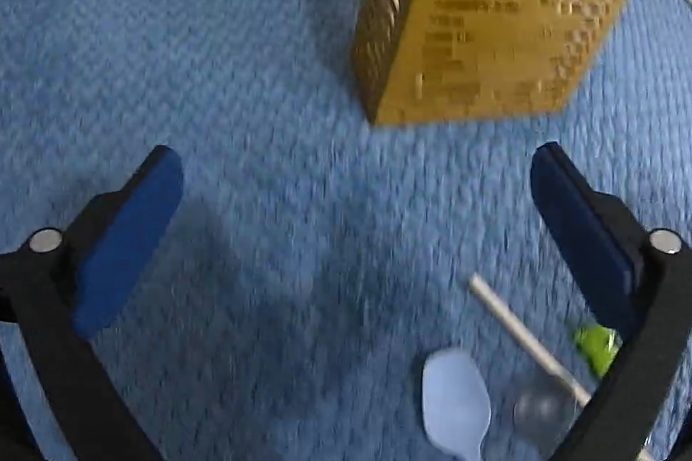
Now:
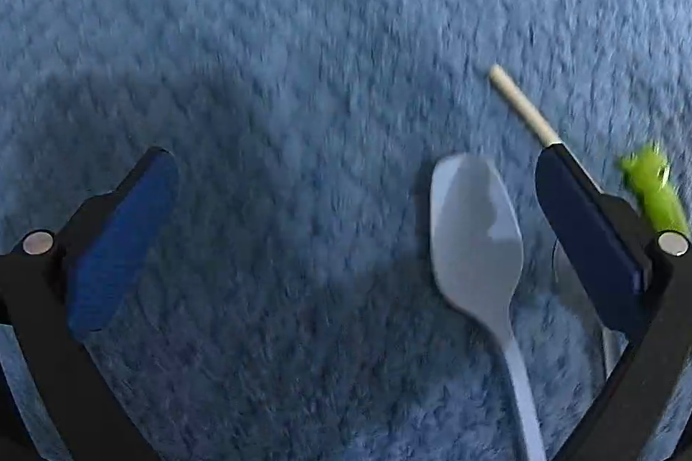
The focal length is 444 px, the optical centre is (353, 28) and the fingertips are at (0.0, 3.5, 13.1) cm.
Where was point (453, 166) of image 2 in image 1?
[439, 357]
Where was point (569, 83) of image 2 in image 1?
[534, 277]
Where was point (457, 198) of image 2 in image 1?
[442, 378]
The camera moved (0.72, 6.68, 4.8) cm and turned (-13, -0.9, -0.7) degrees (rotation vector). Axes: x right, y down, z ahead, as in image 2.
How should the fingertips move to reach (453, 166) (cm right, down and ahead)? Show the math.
In image 1: (439, 357)
Lens distortion: too large to triangulate
Depth ≈ 14.1 cm
Right of the camera ≈ 3.4 cm
Down from the camera ≈ 4.6 cm
From the fingertips = (right, down, depth) − fingertips = (3.4, 4.6, 14.1) − (0.0, 3.5, 13.1) = (3.4, 1.1, 1.0) cm
Would the fingertips close on that exact spot? maybe
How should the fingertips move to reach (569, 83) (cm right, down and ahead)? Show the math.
In image 1: (534, 277)
Lens distortion: too large to triangulate
Depth ≈ 17.9 cm
Right of the camera ≈ 9.5 cm
Down from the camera ≈ 2.4 cm
From the fingertips = (right, down, depth) − fingertips = (9.5, 2.4, 17.9) − (0.0, 3.5, 13.1) = (9.5, -1.1, 4.8) cm
Would the fingertips close on that exact spot? no
